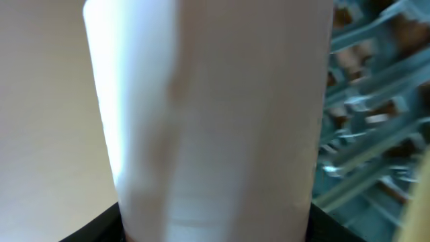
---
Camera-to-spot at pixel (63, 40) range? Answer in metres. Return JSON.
{"result_m": 0.422}
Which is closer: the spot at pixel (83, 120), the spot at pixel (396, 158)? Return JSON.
{"result": "spot at pixel (396, 158)"}
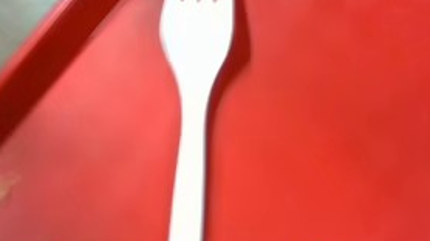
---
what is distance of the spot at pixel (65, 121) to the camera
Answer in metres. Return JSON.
{"result_m": 0.207}
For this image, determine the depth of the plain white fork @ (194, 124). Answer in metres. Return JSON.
{"result_m": 0.196}
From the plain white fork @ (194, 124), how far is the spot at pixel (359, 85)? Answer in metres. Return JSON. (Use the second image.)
{"result_m": 0.067}
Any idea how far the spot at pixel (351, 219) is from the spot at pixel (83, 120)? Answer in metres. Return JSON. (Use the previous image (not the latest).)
{"result_m": 0.562}
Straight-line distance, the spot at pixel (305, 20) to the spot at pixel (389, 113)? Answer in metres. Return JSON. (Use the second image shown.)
{"result_m": 0.049}
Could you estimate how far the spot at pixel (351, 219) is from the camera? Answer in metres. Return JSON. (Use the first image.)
{"result_m": 0.219}
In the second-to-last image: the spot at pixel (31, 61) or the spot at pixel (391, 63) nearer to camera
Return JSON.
{"result": "spot at pixel (391, 63)"}
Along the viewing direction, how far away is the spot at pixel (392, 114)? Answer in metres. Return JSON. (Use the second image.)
{"result_m": 0.199}
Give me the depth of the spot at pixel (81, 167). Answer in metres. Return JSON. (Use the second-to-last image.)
{"result_m": 0.604}
